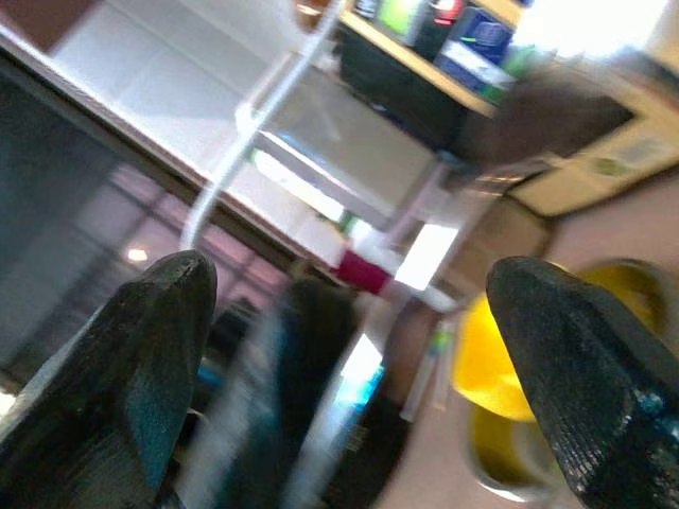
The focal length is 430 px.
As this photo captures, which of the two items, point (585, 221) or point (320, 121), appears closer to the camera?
point (585, 221)

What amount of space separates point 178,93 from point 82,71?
0.220m

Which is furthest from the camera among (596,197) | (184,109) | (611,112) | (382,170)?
(184,109)

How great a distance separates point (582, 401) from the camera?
0.067 metres

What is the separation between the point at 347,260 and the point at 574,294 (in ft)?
2.103

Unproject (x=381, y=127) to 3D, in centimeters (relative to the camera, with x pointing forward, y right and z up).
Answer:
(46.0, 4.7, 13.3)

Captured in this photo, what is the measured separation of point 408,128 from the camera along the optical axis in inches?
17.84

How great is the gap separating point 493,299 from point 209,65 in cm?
97.8

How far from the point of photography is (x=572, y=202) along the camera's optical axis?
14.67 inches

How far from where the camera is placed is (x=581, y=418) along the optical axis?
0.220 feet

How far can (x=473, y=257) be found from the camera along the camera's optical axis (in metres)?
0.415

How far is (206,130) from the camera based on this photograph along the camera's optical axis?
915mm

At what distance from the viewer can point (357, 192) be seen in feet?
1.533

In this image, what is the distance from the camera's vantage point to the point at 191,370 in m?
0.084

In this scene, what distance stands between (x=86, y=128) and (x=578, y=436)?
1.235 metres

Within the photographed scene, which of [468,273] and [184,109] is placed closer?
[468,273]

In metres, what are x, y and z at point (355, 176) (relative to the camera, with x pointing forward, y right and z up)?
(0.453, 0.019, 0.079)

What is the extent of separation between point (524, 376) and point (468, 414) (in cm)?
23.2

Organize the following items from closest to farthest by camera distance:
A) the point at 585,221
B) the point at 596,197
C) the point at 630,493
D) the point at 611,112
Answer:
1. the point at 630,493
2. the point at 611,112
3. the point at 596,197
4. the point at 585,221

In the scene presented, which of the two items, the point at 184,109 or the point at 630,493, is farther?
the point at 184,109

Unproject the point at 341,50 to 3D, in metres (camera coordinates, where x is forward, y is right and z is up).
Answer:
(0.397, 0.003, 0.188)

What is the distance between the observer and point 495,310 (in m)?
0.099

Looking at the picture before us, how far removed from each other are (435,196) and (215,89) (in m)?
0.685
